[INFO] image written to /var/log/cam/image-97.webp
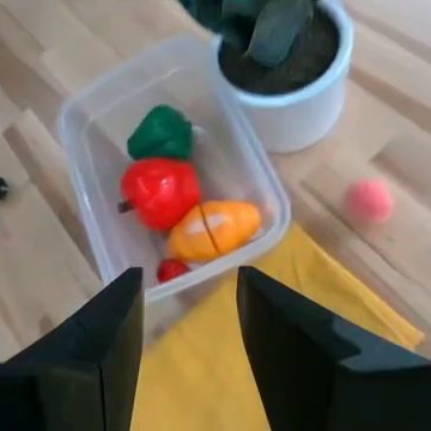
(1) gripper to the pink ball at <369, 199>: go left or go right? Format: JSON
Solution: {"value": "right"}
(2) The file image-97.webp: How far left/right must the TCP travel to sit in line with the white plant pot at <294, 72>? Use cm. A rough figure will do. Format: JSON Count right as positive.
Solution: {"right_cm": 8}
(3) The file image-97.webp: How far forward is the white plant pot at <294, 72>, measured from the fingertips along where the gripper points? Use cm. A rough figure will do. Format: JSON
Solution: {"value_cm": 18}
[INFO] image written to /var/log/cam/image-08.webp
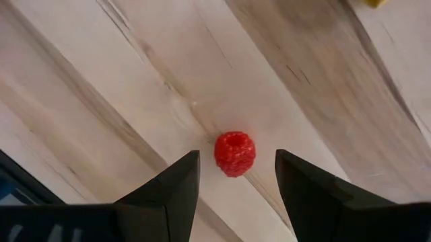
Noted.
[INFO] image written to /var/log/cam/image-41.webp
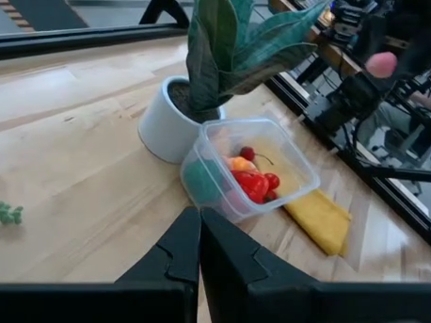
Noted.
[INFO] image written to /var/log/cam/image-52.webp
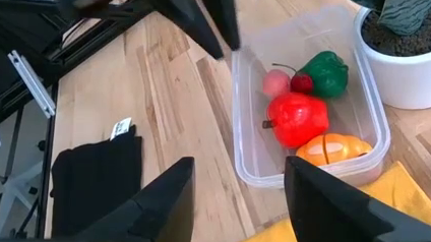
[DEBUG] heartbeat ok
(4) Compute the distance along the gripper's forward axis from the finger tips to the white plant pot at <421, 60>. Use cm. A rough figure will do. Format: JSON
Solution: {"value_cm": 16}
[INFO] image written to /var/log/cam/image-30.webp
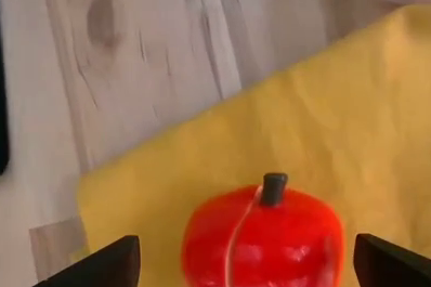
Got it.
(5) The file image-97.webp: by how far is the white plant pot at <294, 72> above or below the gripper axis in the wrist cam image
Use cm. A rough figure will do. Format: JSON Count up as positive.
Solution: {"up_cm": 6}
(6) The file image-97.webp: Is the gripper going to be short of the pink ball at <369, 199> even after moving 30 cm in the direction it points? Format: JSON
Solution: {"value": false}
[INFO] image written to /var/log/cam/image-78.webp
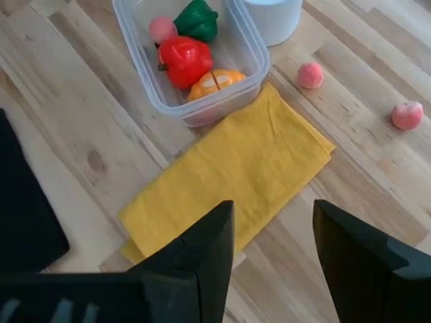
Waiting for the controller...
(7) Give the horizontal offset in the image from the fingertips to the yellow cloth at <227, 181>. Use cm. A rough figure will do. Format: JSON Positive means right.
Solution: {"right_cm": -4}
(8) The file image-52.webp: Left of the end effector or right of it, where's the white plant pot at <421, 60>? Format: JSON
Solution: {"value": "right"}
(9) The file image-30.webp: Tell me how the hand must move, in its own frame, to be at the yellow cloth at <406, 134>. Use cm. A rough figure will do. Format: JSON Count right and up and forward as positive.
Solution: {"right_cm": 7, "up_cm": 3, "forward_cm": 5}
